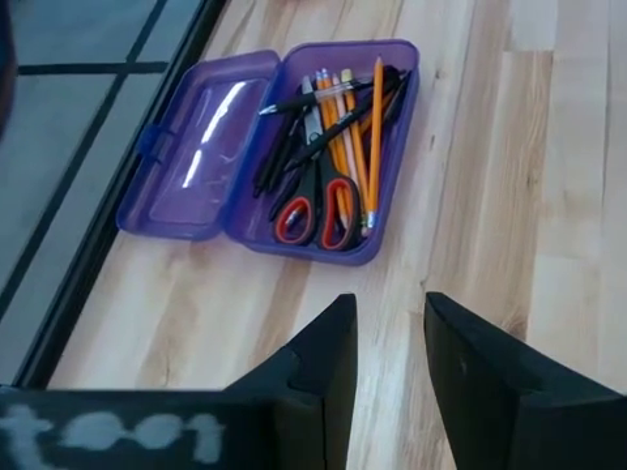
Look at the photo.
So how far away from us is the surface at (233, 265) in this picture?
39.2 centimeters

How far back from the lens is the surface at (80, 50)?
235.3 centimeters

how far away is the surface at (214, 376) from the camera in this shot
35.3 centimeters

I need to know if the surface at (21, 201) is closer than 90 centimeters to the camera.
No

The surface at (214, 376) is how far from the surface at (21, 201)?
205.3 centimeters

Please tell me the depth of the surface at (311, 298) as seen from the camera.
35.1 centimeters

